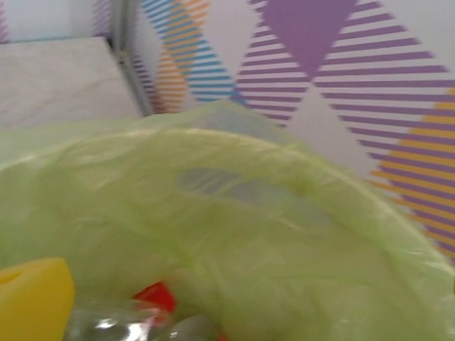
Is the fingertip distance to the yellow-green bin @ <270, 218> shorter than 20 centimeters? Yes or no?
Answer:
yes
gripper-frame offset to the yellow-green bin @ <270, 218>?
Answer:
0.6 centimeters to the right, then 6.9 centimeters down, then 10.6 centimeters forward
